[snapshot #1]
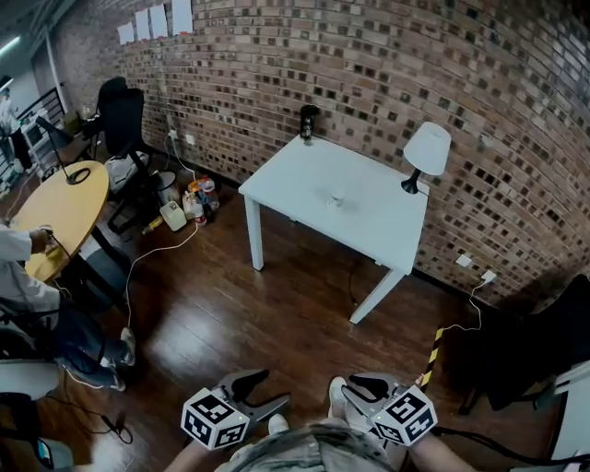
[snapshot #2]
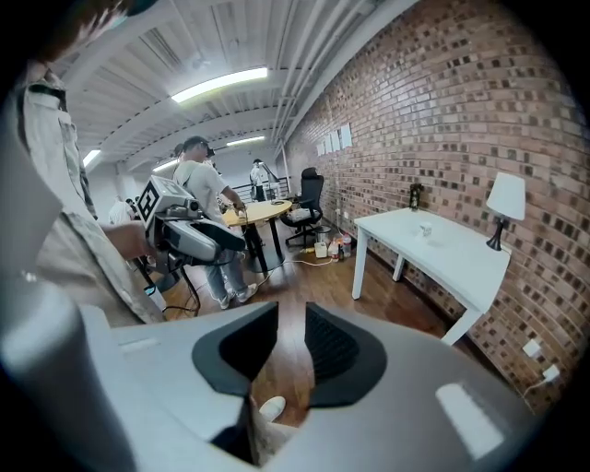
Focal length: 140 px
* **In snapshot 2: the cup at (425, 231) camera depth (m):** 0.5
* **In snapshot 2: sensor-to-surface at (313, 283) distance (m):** 1.5
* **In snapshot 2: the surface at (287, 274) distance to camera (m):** 1.7
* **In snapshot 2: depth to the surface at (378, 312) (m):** 1.0
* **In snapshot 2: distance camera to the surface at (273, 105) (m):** 2.7
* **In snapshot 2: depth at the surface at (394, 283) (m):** 1.2
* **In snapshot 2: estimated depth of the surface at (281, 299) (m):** 1.3
